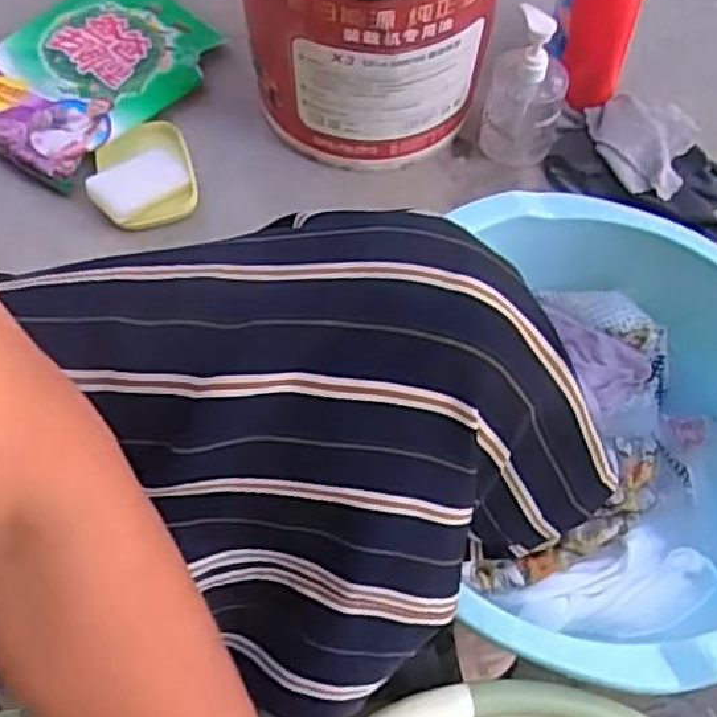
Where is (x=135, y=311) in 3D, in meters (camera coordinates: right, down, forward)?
(-0.096, -0.020, 0.361)

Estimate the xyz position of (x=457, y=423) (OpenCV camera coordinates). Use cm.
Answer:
(4.0, 2.7, 34.0)

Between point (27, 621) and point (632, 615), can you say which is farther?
point (632, 615)

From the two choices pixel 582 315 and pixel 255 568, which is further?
pixel 582 315

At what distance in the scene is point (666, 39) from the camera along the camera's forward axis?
98.4cm

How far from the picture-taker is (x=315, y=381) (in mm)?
332

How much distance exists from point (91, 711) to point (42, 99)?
0.79 m

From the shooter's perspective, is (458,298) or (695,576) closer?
(458,298)

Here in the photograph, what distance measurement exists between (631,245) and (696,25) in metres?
0.45

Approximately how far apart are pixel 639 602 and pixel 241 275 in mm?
472

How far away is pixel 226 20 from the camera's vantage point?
1.29 metres

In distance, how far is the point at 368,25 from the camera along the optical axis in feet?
2.48

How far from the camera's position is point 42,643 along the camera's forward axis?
30.7cm

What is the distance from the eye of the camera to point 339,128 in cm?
89.4

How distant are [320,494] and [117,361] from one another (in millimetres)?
102

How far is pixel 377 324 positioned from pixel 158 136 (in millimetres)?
687

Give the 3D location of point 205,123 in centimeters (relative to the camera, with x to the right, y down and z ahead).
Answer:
(-18.0, -27.7, 97.5)

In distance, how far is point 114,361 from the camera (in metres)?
0.35

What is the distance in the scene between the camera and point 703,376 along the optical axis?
28.86 inches

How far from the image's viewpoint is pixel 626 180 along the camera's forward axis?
917mm

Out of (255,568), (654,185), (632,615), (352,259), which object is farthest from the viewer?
(654,185)

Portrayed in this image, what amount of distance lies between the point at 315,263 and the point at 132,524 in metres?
0.12

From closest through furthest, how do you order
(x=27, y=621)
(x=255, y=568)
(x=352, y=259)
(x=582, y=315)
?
(x=27, y=621) → (x=352, y=259) → (x=255, y=568) → (x=582, y=315)
